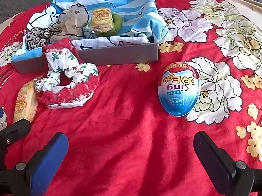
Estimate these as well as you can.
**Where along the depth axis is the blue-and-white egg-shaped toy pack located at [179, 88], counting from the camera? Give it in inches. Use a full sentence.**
Looking through the camera, the blue-and-white egg-shaped toy pack located at [179, 88] is about 6.3 in away.

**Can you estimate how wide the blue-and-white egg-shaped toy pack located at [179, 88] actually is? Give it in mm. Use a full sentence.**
From the image, the width of the blue-and-white egg-shaped toy pack located at [179, 88] is estimated at 50 mm.

